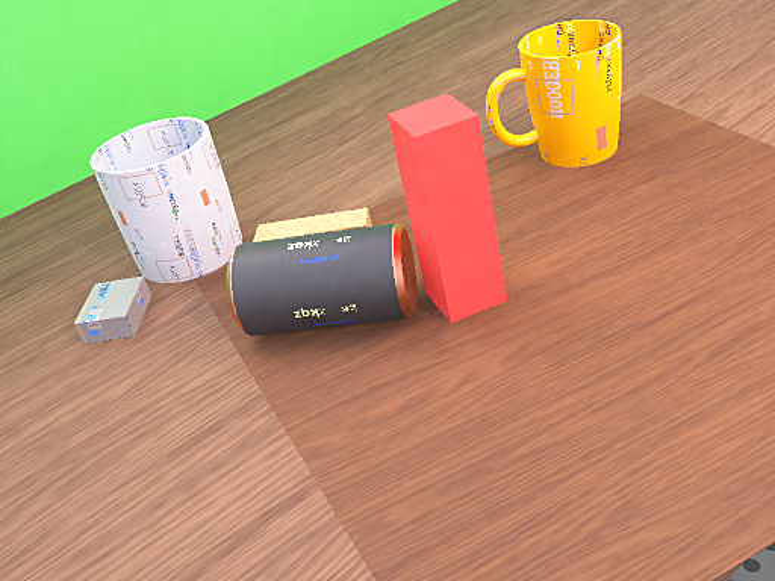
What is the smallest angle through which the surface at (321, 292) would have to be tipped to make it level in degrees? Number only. 71
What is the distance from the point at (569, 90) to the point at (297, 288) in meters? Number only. 0.283
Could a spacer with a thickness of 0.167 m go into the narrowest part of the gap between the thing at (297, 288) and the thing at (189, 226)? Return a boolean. false
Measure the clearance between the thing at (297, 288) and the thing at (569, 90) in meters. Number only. 0.164
